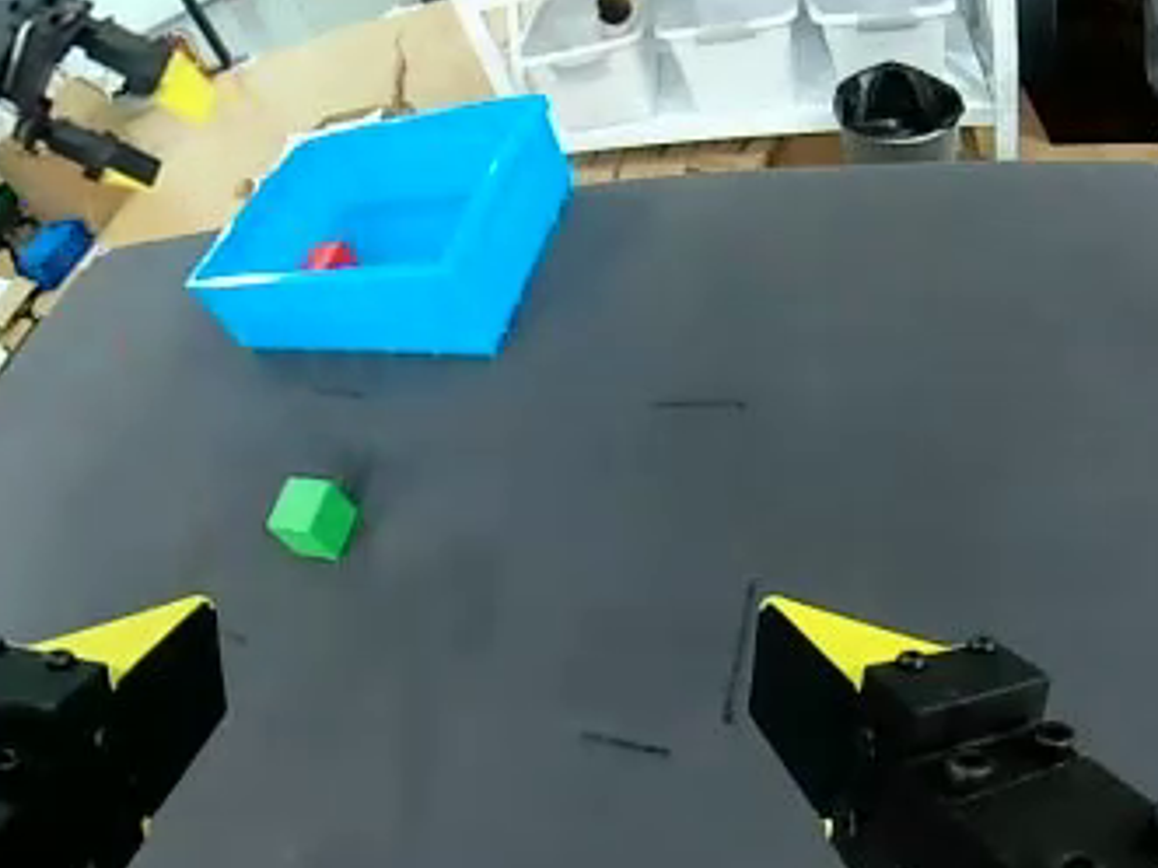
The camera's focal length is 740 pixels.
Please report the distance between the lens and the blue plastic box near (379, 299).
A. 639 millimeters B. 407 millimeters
B
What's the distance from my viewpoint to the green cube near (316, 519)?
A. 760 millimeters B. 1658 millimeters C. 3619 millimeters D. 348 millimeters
D
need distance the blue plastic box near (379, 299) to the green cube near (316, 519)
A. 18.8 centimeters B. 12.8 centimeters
B
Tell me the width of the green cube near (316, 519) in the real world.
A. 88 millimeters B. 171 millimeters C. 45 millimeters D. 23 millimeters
C
